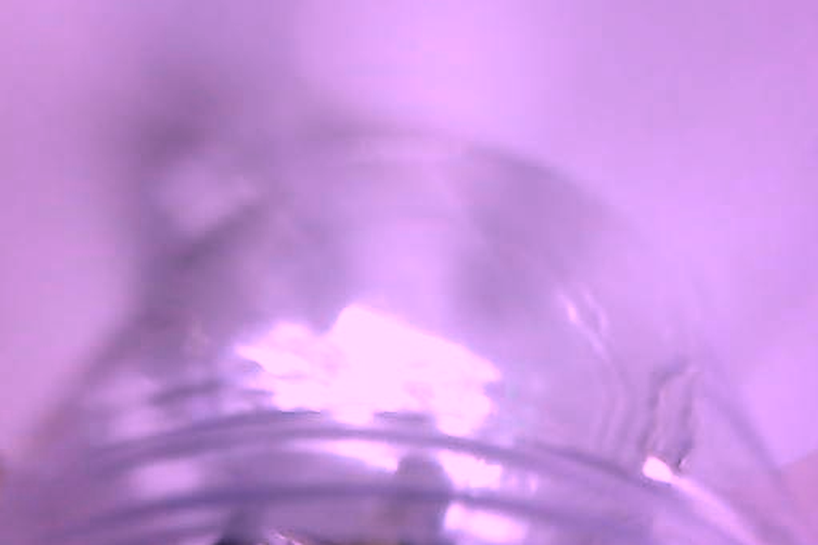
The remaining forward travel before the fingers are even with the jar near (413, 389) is 0.031 m.
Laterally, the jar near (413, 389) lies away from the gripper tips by 0.009 m right.
